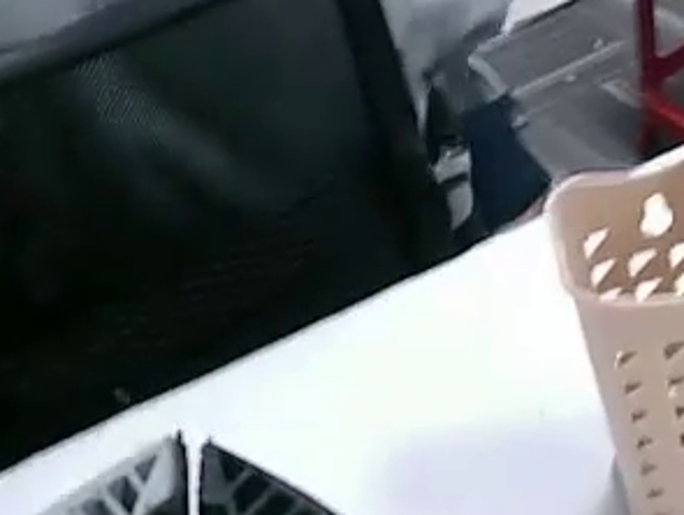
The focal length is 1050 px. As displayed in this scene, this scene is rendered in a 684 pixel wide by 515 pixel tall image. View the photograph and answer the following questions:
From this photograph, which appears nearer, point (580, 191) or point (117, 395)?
point (580, 191)

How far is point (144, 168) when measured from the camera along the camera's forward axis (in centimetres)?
78.7

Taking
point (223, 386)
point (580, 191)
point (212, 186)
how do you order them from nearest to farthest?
point (580, 191)
point (223, 386)
point (212, 186)

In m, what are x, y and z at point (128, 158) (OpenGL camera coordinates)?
(-0.160, 0.074, -0.778)

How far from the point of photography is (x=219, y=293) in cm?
89.5

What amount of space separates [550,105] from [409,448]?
62.28 inches

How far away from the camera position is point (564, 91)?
2035 mm

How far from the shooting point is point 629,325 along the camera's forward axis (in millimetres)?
362

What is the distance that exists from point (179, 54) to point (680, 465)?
18.22 inches

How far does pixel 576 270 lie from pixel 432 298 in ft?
0.627

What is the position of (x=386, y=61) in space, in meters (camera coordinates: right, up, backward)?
(0.032, 0.146, -0.794)

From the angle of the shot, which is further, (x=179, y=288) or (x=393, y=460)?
(x=179, y=288)

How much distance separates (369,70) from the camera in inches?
31.27

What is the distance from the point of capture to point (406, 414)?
536 millimetres

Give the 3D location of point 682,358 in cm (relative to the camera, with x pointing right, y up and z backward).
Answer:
(11.4, -3.4, -37.1)

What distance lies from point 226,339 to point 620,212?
539 millimetres

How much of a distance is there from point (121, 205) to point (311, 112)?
16.3 cm

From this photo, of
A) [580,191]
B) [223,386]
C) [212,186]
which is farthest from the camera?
[212,186]

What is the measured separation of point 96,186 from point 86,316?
0.153 metres

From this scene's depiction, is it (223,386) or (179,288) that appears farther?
(179,288)

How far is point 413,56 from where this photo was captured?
0.885 meters

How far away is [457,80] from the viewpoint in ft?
3.062

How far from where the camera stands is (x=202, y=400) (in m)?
0.590
